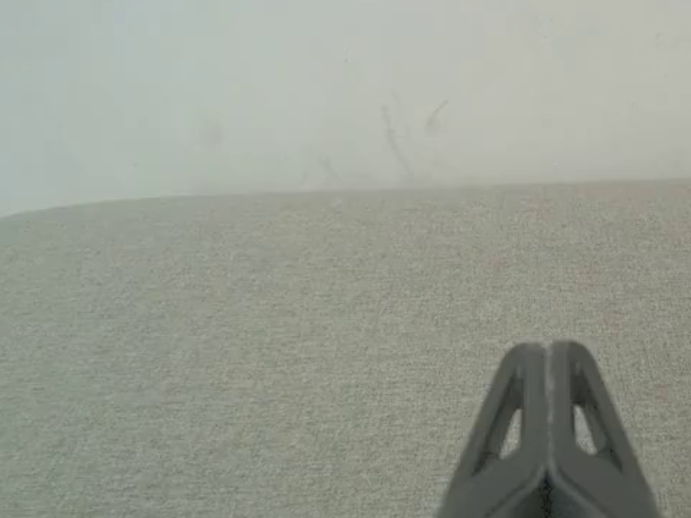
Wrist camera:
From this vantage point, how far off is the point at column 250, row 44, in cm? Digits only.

58.0

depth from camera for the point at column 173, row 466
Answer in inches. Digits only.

10.6

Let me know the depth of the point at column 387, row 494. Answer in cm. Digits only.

23.2

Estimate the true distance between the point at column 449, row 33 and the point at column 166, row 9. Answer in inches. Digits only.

8.1

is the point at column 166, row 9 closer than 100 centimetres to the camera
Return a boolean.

True

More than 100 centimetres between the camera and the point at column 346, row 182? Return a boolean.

False

